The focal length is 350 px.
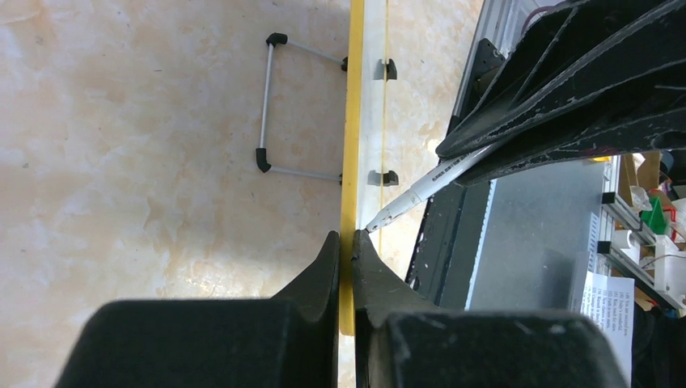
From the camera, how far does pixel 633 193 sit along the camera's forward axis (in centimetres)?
141.2

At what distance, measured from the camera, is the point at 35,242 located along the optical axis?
261 mm

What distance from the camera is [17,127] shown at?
26.2 centimetres

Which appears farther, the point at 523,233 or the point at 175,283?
the point at 523,233

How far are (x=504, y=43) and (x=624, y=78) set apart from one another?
632mm

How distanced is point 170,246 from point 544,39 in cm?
31.6

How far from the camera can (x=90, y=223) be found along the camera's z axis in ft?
0.922

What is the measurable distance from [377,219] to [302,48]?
31.1 centimetres

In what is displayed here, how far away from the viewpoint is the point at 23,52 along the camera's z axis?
0.882ft

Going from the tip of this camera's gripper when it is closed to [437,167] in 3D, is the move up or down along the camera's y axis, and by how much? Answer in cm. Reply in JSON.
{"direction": "up", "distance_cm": 3.2}

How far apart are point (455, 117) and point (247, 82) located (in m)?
0.336

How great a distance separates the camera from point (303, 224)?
1.274ft

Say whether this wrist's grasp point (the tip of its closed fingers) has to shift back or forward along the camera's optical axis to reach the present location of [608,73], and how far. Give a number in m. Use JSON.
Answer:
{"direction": "back", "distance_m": 0.034}

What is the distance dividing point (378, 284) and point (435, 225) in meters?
0.434

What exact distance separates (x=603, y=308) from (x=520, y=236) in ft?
0.899

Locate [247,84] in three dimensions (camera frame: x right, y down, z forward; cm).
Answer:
(-10.7, -11.6, 36.8)

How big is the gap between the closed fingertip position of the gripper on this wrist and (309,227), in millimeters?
247

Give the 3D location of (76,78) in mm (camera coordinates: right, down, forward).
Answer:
(-225, -96, 286)

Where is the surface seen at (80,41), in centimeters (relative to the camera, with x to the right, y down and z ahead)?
(-22.5, -12.8, 29.0)

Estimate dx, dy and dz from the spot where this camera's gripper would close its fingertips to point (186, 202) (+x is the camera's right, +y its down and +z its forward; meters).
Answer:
(-0.151, -0.011, 0.174)

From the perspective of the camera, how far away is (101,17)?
0.301 meters

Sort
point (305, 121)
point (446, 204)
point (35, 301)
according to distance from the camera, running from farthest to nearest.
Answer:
point (446, 204)
point (305, 121)
point (35, 301)

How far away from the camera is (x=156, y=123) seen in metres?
0.316

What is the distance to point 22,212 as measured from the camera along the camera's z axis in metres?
0.259

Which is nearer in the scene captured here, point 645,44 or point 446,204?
point 645,44

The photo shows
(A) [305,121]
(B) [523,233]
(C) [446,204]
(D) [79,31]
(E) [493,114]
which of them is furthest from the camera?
(B) [523,233]

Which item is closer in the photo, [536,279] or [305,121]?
[305,121]
